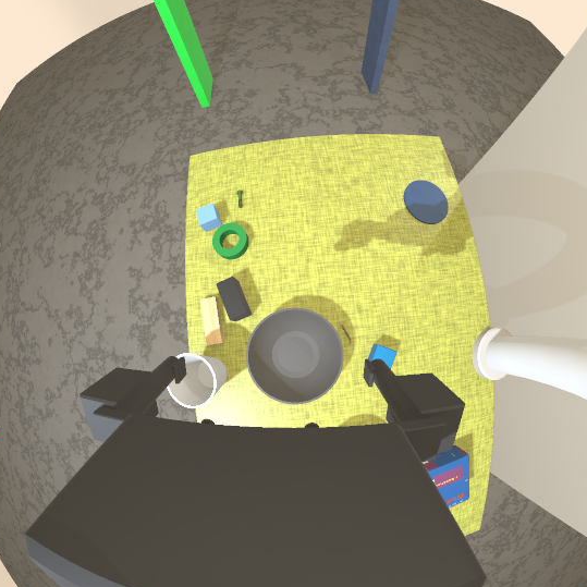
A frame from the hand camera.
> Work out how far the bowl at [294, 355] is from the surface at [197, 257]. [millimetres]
223
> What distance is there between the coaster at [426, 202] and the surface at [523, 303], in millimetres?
335
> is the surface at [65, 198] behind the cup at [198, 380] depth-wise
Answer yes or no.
Yes
